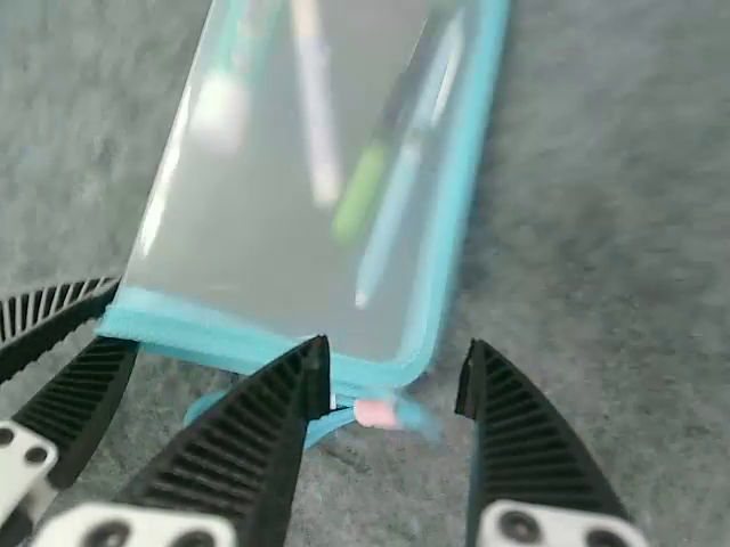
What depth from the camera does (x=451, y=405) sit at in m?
0.270

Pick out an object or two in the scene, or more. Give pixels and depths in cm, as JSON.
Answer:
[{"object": "pens", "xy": [363, 188], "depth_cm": 26.9}]

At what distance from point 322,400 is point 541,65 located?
0.704 ft

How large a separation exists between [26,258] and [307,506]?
0.648ft

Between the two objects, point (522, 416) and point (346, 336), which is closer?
point (522, 416)

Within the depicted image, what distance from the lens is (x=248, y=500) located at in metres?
0.083

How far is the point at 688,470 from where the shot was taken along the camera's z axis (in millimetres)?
274

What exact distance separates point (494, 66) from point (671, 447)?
0.218m

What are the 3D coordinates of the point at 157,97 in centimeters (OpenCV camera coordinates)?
(-11.2, -9.5, 28.8)

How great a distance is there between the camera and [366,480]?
271mm

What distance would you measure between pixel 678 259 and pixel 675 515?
0.450 ft

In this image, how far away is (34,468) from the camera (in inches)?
5.39

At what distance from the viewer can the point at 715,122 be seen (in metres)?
0.263

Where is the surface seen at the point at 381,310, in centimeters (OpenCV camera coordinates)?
(1.1, 2.2, 26.2)

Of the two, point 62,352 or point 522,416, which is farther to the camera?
point 62,352

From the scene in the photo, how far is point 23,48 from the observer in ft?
0.922

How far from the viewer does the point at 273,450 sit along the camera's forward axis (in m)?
0.093
